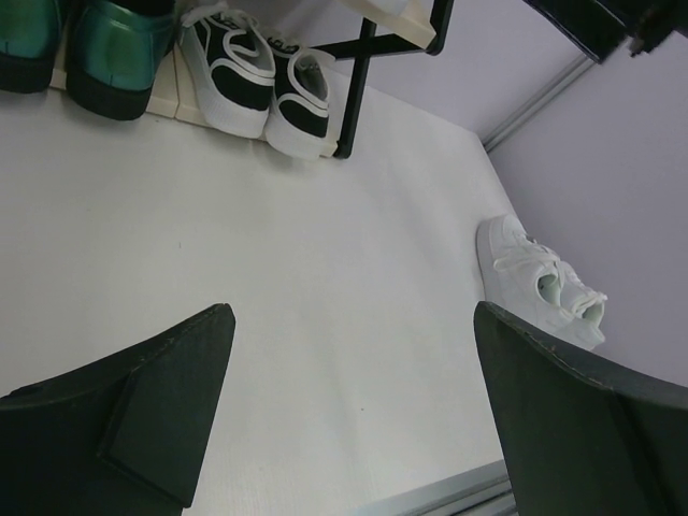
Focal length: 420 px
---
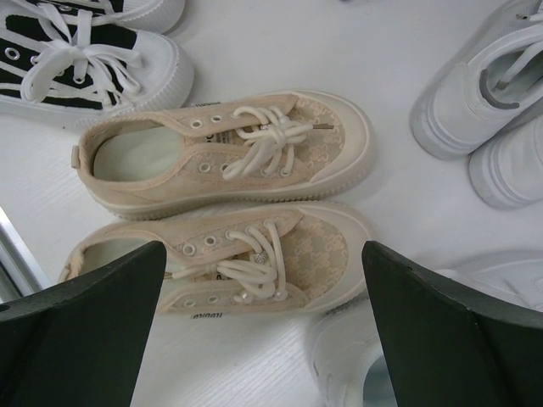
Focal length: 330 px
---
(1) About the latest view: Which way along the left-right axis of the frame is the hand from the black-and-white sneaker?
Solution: right
